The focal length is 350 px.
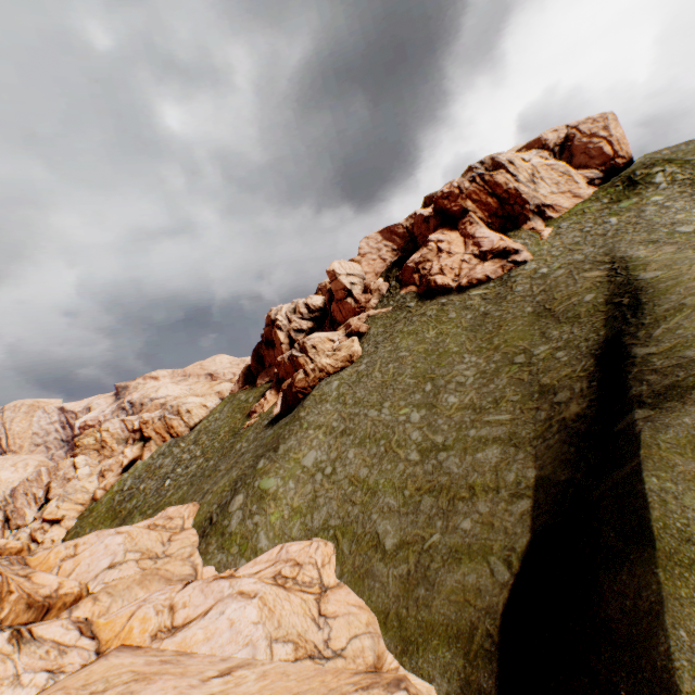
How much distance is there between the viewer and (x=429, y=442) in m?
23.2

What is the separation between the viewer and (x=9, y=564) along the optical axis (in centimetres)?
1775

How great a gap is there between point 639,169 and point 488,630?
4962cm

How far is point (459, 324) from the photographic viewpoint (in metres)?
33.9

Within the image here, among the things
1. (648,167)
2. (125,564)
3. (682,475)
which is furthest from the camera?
(648,167)

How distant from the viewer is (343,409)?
30766mm

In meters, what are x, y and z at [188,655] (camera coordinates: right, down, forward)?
(-5.23, 10.11, 11.41)

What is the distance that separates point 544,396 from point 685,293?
834cm

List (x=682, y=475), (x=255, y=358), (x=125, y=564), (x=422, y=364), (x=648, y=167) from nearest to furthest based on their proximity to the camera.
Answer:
(x=682, y=475) → (x=125, y=564) → (x=422, y=364) → (x=648, y=167) → (x=255, y=358)

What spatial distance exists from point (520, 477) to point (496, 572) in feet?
15.9

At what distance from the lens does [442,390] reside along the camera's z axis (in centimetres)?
2717

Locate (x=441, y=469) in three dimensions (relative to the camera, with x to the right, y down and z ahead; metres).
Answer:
(5.60, 7.28, 20.72)

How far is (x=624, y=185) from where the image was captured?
3969 centimetres

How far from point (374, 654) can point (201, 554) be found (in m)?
15.2

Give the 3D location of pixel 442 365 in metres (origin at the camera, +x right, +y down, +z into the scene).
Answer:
(8.15, 1.54, 29.80)

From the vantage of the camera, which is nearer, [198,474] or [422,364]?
[422,364]

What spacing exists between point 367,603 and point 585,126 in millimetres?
59092

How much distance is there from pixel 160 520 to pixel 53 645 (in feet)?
52.6

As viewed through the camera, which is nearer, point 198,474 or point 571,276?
point 571,276

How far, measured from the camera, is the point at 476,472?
62.1 ft

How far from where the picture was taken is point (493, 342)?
28.8 m

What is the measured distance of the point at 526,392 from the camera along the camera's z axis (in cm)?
2180
